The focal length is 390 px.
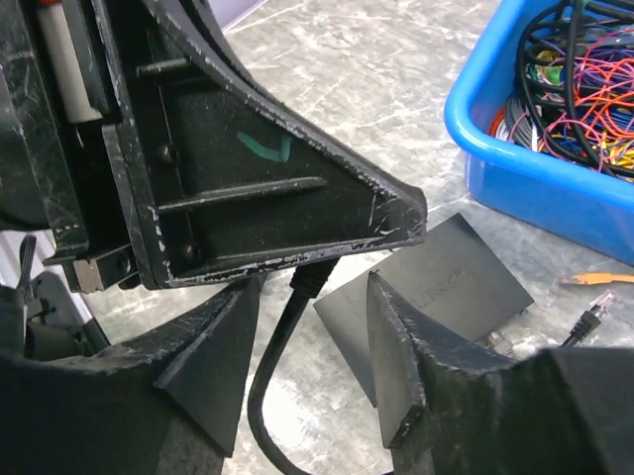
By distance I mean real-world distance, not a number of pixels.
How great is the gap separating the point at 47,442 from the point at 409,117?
17.27 inches

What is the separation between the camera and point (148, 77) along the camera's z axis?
10.7 centimetres

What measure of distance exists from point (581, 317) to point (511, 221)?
0.102 metres

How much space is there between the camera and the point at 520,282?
34.9 cm

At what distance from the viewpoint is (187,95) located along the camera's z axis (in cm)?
11.1

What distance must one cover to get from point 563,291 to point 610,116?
0.502 ft

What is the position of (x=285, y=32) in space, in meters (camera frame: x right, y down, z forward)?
(-0.051, -0.270, 0.515)

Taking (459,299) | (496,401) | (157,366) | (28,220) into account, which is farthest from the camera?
(459,299)

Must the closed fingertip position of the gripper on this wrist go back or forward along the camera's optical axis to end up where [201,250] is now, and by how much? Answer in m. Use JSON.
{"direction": "back", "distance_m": 0.029}

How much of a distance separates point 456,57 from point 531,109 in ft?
0.477

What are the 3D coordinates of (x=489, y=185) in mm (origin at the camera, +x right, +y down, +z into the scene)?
(143, -43, 335)

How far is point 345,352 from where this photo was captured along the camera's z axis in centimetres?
32.7

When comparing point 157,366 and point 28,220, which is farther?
point 28,220

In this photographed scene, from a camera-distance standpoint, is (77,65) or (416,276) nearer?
(77,65)

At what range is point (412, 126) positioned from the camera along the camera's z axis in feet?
1.407

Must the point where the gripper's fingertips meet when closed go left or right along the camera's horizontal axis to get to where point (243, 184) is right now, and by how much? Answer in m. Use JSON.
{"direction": "left", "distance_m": 0.018}

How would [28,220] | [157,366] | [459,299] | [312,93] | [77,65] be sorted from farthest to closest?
[312,93], [459,299], [28,220], [77,65], [157,366]

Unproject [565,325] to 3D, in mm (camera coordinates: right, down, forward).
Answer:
(206, 77, 330)

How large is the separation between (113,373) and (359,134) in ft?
1.352

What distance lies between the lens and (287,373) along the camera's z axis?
351 millimetres

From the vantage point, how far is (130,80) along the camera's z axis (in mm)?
103

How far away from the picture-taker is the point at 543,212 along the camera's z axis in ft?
1.081

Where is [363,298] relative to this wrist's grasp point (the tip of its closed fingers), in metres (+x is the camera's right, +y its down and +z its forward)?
(0.039, 0.037, 0.191)

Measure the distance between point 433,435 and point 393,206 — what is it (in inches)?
2.49

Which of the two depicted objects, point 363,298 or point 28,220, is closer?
point 28,220

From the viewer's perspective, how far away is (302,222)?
113 millimetres

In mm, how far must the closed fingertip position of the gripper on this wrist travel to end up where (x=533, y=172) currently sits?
187
